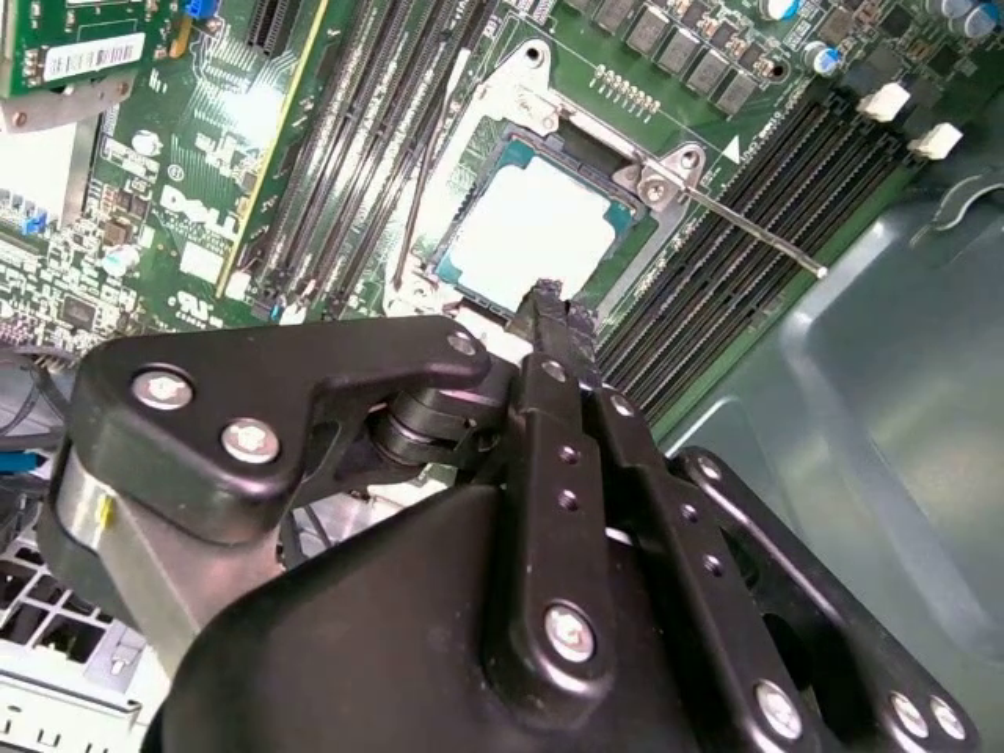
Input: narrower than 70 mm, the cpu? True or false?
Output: True.
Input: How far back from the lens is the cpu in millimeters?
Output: 197 mm.
